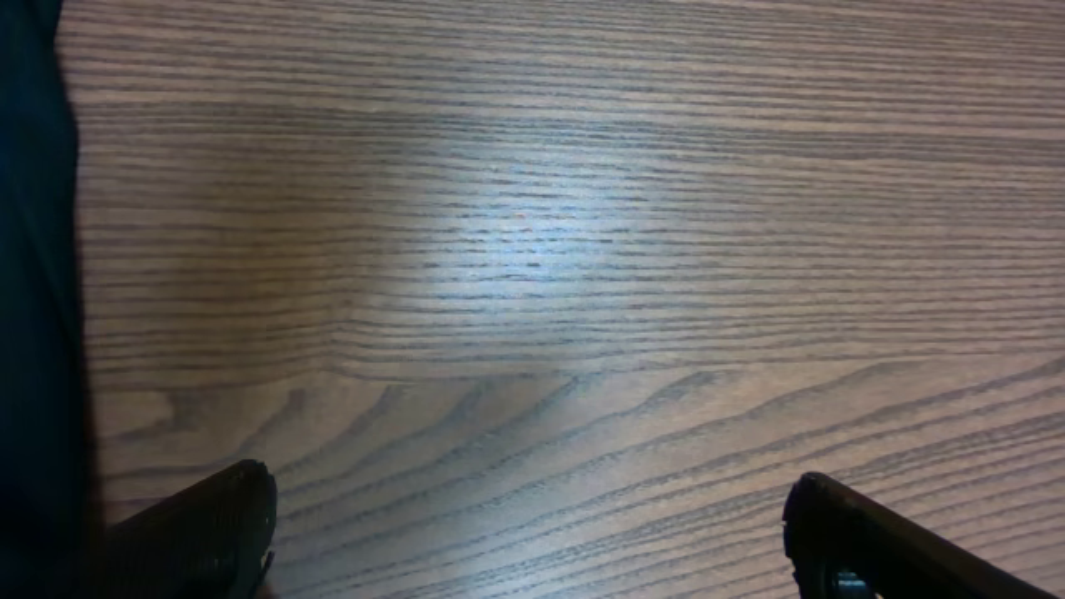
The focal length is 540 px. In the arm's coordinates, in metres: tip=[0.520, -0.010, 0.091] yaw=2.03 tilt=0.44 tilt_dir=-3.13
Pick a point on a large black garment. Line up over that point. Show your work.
Large black garment: pixel (42, 398)
Going straight down, the gripper lands at: (476, 381)
Offset right in the picture ≈ -0.123 m
Offset up in the picture ≈ 0.001 m
Picture right, in the arm's axes = (cos(yaw), sin(yaw)) = (cos(2.03), sin(2.03)) = (-0.443, 0.896)
Picture up, in the arm's axes = (-sin(yaw), cos(yaw)) = (-0.896, -0.443)
Move = offset right × picture right + offset up × picture up = -0.123 × (-0.443, 0.896) + 0.001 × (-0.896, -0.443) = (0.054, -0.111) m
Target = tip + move = (0.520, -0.010) + (0.054, -0.111) = (0.574, -0.121) m
Length of the move = √(0.054² + (-0.111)²) = 0.123 m
Lined up already (within 0.02 m)? 0.123 ≥ 0.02, so no
